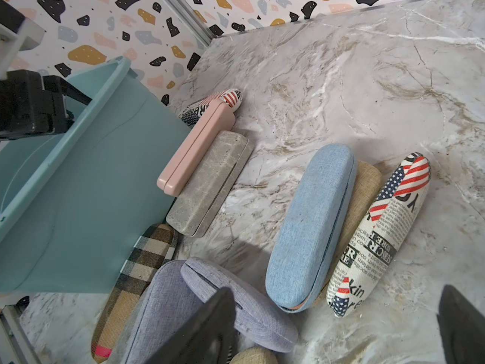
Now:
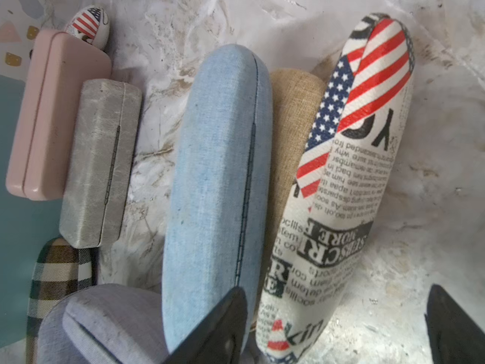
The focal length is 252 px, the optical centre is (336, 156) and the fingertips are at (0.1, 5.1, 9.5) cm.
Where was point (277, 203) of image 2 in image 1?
[345, 227]
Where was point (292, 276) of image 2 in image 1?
[358, 256]
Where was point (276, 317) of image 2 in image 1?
[345, 276]
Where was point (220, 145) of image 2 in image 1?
[333, 188]
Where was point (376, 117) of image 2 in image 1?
[411, 194]
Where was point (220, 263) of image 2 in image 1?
[320, 244]
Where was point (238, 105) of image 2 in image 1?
[344, 173]
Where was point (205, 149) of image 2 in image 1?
[325, 188]
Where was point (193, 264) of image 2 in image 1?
[307, 240]
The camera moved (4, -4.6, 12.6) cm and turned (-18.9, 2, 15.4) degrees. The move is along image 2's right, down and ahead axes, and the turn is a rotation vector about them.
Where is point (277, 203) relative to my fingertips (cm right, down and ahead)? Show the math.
Match in image 1: (345, 227)
Lens distortion: small
Corrected for the turn = (345, 227) rotated by (18.9, -2, -15.4) degrees = (343, 139)
Parallax in x = 343 - 277 = 66 px
Pixels from centre = 343 - 336 = 7 px
Depth = (focal length × move right - pixels from centre × move ahead) / parallax = (252 × 4 - 7 × 12.6) / 66 = (1008 - 88.2) / 66 = 919.8 / 66 = 13.9 cm
Right of the camera ≈ -3.3 cm
Down from the camera ≈ 2.4 cm
Offset = (right, down, depth) - fingertips = (-3.3, 2.4, 13.9) - (0.1, 5.1, 9.5) = (-3.4, -2.7, 4.4) cm
Between the fingers? no
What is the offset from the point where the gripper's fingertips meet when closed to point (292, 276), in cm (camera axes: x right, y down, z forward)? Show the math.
Match in image 1: (358, 256)
Lens distortion: small
Corrected for the turn = (358, 256) rotated by (18.9, -2, -15.4) degrees = (361, 161)
Parallax in y = 161 - 276 = -115 px
Pixels from centre = 161 - 156 = 5 px
Depth = (focal length × move down - pixels from centre × move ahead) / parallax = (252 × (-4.6) - 5 × 12.6) / (-115) = (-1159.2 - 63) / (-115) = -1222.2 / (-115) = 10.6 cm
Right of the camera ≈ -1.9 cm
Down from the camera ≈ 4.7 cm
Offset = (right, down, depth) - fingertips = (-1.9, 4.7, 10.6) - (0.1, 5.1, 9.5) = (-2.0, -0.4, 1.1) cm
Between the fingers? maybe
